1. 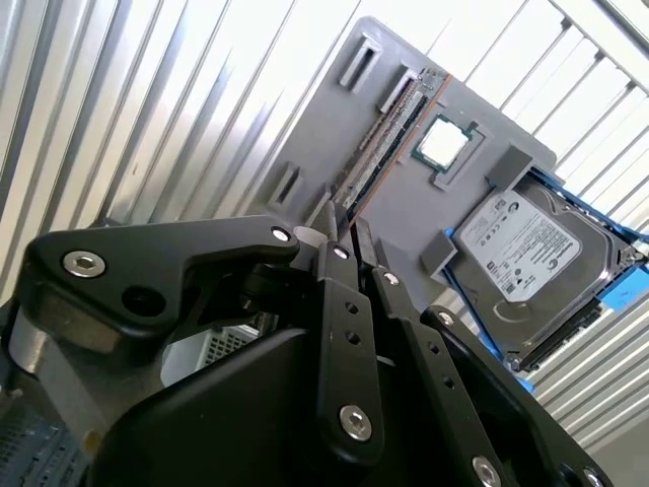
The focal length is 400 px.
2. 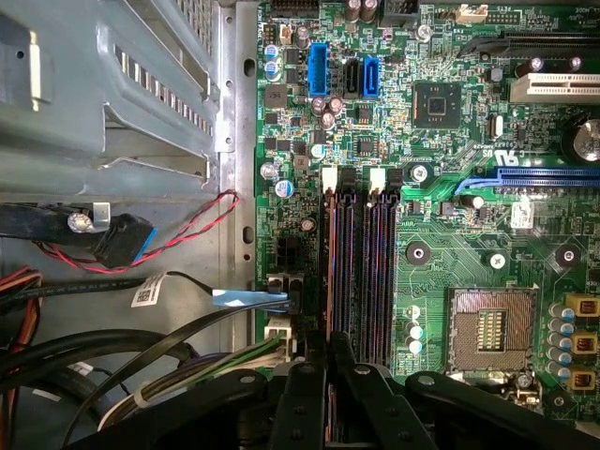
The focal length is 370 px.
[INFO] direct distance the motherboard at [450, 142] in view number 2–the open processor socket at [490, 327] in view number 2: 9.4 cm
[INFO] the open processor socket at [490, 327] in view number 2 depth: 18.4 cm
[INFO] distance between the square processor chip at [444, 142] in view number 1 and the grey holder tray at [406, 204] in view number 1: 6.3 cm
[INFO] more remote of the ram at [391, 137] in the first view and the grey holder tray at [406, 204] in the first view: The grey holder tray
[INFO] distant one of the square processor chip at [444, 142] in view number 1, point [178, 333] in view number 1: The square processor chip at [444, 142] in view number 1
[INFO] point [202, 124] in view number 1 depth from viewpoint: 32.4 cm
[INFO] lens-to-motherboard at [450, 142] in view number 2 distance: 17.8 cm
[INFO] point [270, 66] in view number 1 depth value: 30.5 cm
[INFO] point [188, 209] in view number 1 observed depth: 35.9 cm
